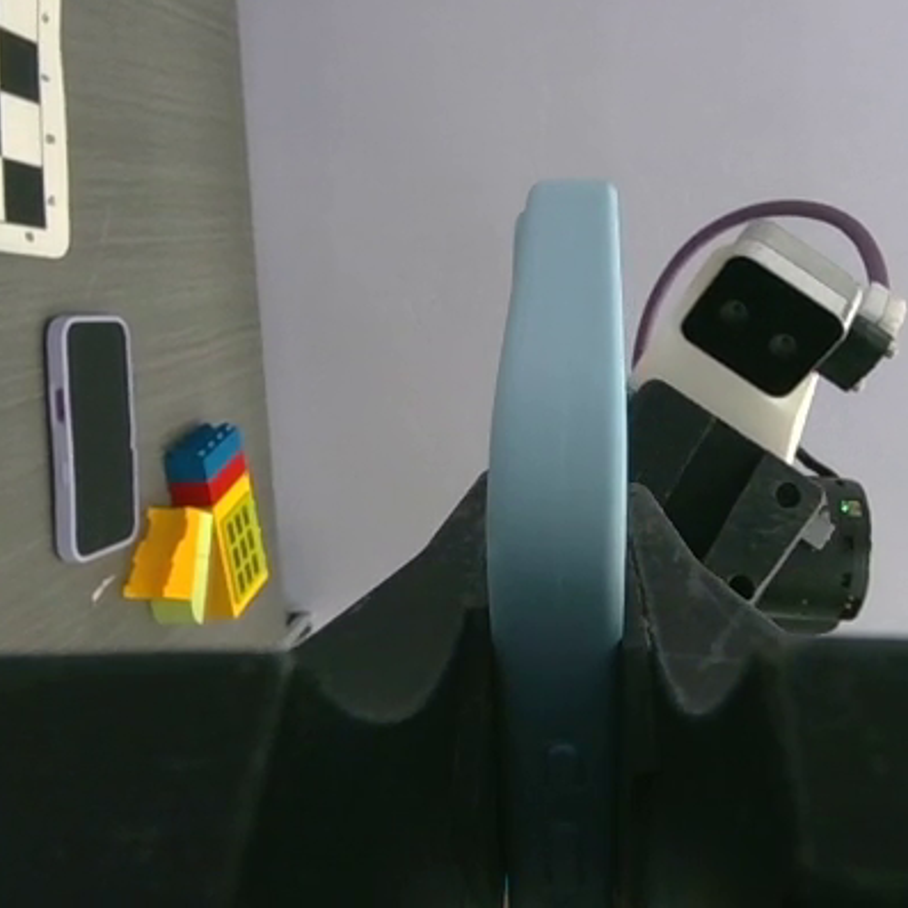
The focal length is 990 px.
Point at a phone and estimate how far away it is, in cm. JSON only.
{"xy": [92, 394], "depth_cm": 62.0}
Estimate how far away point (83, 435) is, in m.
0.61
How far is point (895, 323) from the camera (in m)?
0.30
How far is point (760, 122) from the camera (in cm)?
87.5
